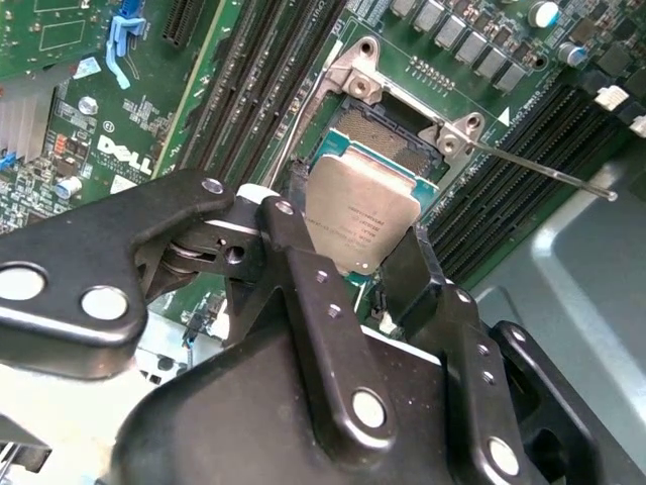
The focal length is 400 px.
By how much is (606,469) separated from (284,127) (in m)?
0.155

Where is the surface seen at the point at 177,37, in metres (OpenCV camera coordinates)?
(-0.055, -0.077, 0.150)

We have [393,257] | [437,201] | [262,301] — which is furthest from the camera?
[437,201]

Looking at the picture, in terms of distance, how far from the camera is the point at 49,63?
0.122m

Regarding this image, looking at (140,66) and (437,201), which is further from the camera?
(437,201)

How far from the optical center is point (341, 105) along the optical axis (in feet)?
0.554

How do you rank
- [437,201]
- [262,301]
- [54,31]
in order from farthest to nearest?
[437,201]
[54,31]
[262,301]

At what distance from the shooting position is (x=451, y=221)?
19.7 centimetres

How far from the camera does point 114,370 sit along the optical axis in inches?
2.32

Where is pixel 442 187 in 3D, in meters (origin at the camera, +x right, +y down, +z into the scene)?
(0.057, -0.025, 0.188)

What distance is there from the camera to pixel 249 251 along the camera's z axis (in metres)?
0.105

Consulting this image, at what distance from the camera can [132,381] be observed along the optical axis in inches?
2.38

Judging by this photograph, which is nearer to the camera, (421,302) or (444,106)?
(421,302)

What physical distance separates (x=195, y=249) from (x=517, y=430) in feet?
0.265

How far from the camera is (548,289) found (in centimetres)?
17.9

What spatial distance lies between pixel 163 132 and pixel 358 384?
0.159 meters

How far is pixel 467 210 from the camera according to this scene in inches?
7.63

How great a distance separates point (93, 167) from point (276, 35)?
11.0 cm

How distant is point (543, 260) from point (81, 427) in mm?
197

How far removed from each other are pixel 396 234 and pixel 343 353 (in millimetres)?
89

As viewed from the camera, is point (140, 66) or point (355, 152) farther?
point (140, 66)

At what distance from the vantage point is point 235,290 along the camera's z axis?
0.355 ft

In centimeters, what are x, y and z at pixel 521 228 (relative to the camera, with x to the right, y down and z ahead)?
(10.0, -0.6, 19.9)
